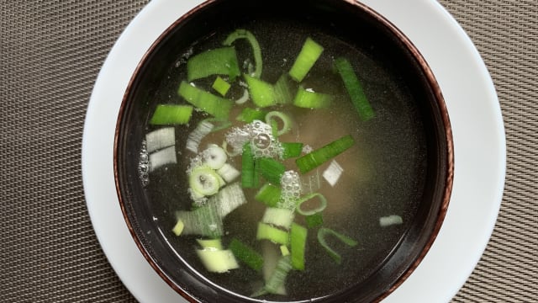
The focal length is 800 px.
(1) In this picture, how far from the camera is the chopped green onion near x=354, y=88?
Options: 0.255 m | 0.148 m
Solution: 0.255 m
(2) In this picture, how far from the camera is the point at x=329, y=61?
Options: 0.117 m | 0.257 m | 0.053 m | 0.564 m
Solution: 0.257 m
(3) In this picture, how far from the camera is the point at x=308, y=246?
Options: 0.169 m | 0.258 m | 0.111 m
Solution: 0.258 m
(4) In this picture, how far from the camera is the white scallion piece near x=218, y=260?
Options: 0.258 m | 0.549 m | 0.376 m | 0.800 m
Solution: 0.258 m
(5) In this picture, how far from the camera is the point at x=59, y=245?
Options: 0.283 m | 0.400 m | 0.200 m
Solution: 0.283 m
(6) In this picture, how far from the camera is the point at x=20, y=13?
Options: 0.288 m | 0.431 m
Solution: 0.288 m
